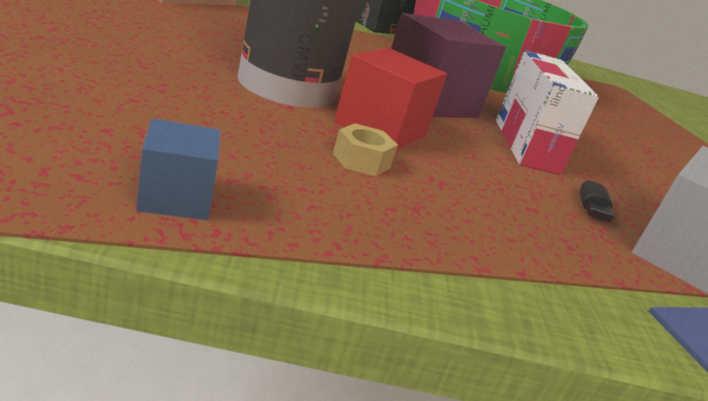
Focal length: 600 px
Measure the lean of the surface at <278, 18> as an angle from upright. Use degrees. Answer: 0°
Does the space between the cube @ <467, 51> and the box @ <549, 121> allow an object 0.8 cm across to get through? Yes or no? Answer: yes
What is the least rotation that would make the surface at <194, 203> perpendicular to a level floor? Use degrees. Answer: 0°
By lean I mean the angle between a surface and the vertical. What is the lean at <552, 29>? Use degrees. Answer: 0°
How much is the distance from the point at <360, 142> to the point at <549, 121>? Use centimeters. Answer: 12.0 cm
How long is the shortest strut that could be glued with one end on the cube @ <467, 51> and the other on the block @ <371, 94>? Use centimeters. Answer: 2.7 cm
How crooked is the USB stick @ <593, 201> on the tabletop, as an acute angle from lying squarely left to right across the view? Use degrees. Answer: 77°
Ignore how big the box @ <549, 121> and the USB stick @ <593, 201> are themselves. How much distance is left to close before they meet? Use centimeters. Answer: 1.9 cm
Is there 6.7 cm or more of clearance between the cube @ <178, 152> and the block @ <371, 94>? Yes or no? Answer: yes
